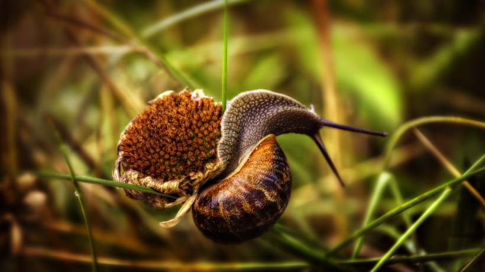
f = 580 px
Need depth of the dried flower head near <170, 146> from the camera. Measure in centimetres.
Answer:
approx. 15.1 centimeters
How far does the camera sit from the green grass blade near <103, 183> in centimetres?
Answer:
approx. 14.3 centimeters
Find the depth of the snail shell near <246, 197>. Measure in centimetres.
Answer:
approx. 15.1 centimeters
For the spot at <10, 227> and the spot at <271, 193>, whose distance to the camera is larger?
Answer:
the spot at <10, 227>
